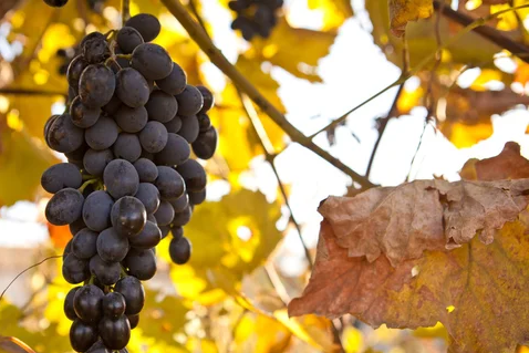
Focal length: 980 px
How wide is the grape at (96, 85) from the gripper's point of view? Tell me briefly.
Probably around 2.0 cm.
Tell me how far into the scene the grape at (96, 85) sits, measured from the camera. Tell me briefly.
Approximately 44.7 cm.
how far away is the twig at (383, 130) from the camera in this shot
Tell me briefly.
Roughly 67.1 cm from the viewpoint.
